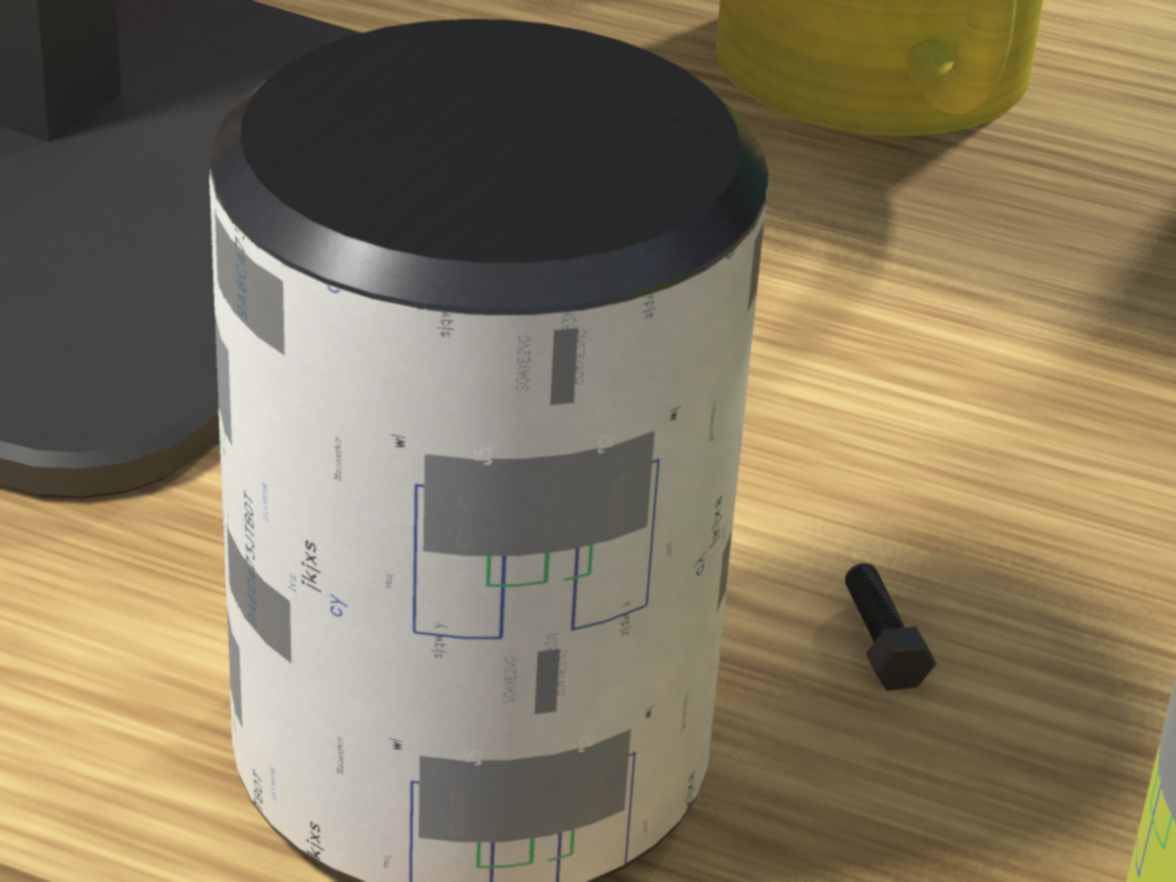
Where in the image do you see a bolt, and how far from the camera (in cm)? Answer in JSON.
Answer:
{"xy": [888, 632], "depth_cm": 42.1}

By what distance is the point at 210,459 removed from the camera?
1.528 ft

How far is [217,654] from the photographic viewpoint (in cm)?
42.3

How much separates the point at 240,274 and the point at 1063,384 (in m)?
0.215

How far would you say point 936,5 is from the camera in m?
0.558

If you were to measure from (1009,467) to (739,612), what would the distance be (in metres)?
0.068

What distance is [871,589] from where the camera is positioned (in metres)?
0.433

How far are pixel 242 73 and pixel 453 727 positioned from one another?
0.811ft

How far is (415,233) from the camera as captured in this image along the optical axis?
1.053 ft

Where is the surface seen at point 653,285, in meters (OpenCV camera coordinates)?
(0.008, -0.019, 0.321)

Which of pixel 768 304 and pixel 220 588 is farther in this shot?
pixel 768 304

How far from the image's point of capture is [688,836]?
39.4 centimetres

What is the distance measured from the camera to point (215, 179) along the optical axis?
337 millimetres

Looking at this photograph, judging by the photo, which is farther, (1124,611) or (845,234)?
(845,234)

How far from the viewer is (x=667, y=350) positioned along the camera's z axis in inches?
12.95

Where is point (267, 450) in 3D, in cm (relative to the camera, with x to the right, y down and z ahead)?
(-4.2, 0.1, 34.3)

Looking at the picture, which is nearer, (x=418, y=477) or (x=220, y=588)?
(x=418, y=477)

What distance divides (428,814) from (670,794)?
0.128ft
